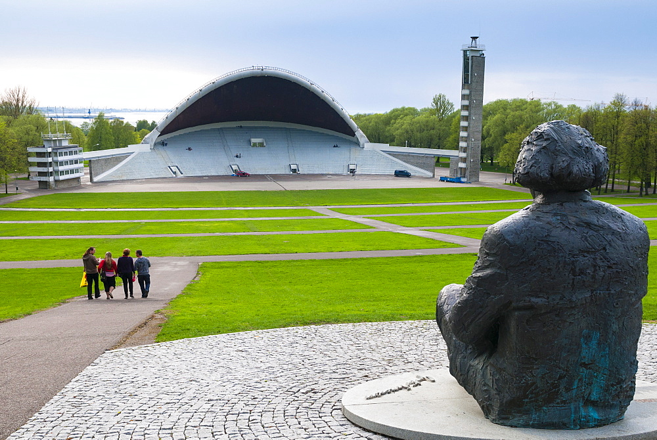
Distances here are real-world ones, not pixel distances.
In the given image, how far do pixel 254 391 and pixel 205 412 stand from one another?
103 centimetres

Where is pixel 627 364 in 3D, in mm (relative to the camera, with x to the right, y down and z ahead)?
(3149, 1525, 6312)

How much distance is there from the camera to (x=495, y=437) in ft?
19.8

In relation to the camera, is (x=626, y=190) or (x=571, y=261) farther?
(x=626, y=190)

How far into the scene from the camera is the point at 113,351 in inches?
476

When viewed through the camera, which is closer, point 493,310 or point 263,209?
point 493,310

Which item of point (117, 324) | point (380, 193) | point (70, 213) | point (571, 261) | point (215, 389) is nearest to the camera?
point (571, 261)

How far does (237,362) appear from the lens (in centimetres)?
1104

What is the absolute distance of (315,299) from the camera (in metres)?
17.8

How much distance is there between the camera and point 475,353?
22.5 feet

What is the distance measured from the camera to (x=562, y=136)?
611 cm

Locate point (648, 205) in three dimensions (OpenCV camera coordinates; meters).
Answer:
(27.41, -1.27, 51.44)

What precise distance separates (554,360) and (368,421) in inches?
90.6

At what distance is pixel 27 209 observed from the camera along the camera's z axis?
47.7 m

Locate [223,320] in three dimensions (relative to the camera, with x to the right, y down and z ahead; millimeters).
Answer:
(-2618, 2503, 14891)

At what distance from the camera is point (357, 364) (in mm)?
10742

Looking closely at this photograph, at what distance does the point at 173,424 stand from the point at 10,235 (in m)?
30.4

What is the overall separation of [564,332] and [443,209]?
141ft

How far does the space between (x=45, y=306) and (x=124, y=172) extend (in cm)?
6519

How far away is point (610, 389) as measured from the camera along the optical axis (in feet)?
20.5

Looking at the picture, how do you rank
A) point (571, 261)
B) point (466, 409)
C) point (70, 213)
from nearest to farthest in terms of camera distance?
1. point (571, 261)
2. point (466, 409)
3. point (70, 213)

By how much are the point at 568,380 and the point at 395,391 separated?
94.1 inches
